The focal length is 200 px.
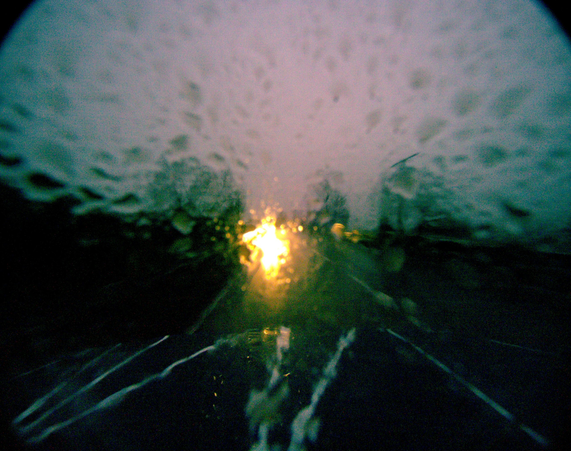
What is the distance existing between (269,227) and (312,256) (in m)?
24.3

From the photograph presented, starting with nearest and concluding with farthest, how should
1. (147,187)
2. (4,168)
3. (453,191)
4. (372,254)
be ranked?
(372,254) < (4,168) < (147,187) < (453,191)

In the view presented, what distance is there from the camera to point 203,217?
2932 cm

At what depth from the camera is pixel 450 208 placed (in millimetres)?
32207

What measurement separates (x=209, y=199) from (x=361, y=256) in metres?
32.3

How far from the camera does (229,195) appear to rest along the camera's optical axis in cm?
2879

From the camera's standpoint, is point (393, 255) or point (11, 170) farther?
point (11, 170)

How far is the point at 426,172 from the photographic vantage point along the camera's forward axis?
3453cm

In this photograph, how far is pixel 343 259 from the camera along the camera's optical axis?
29.1ft

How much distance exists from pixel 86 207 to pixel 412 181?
135 feet

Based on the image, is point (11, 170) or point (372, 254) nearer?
point (372, 254)

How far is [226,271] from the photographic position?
25.4ft

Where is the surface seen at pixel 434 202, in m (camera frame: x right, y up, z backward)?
(25.15, 4.26, -34.08)

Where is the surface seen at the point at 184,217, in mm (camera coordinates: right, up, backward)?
(-14757, 1437, -28893)

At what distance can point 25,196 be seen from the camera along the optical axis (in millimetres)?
7093

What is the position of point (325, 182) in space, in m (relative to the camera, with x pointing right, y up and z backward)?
(12.71, 14.73, -65.80)

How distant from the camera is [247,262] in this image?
9256 millimetres

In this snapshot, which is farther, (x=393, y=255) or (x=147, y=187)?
(x=147, y=187)

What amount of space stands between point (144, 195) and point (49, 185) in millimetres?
35783

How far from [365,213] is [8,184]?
922 inches

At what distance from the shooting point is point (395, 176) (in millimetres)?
18015

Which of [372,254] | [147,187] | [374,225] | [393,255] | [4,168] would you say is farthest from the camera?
[374,225]

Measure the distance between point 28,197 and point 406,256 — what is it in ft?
50.2
